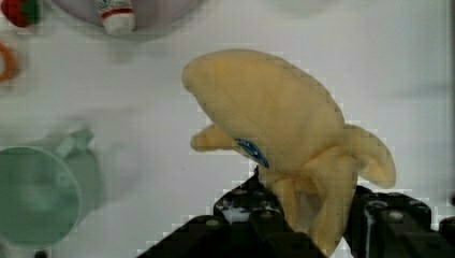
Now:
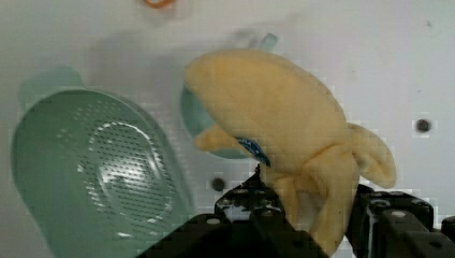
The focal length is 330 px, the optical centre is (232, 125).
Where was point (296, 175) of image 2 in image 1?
moved
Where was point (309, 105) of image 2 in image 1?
moved
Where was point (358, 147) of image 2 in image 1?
moved
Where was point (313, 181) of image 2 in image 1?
moved
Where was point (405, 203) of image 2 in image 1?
on the gripper
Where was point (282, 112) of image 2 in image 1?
moved
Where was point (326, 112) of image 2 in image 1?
moved
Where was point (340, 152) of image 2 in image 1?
moved
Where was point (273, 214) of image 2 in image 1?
on the gripper
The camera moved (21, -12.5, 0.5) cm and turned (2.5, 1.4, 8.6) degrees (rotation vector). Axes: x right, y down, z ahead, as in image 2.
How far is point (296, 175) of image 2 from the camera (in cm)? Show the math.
In image 1: it moved, so can't triangulate
Depth ≈ 14.5 cm
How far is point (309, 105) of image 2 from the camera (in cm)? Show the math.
In image 1: it moved, so can't triangulate
Depth ≈ 14.8 cm
